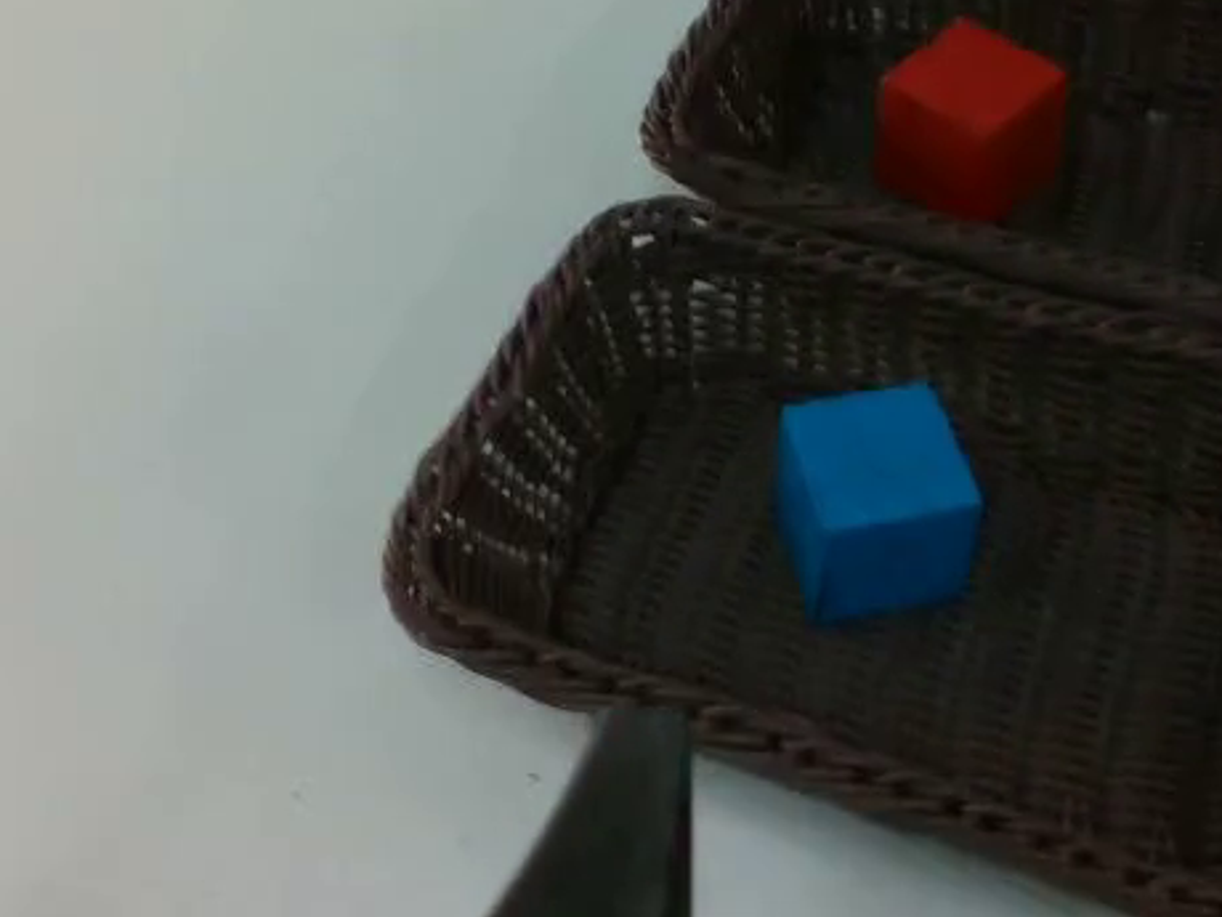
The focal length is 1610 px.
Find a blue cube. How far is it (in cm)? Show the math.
Pixel: (880, 506)
Endpoints: (858, 394), (898, 608)
Apparent size = √((898 - 858)² + (608 - 394)²) = 218 px
Actual size ≈ 6.9 cm
Distance from the camera = focal length × actual size / apparent size = 1610 × 6.9 / 218 = 51.0 cm
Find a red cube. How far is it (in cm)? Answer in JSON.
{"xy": [970, 107], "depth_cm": 58.7}
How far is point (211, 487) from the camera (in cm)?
57.5
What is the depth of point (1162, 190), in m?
0.639
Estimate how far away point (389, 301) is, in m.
0.633
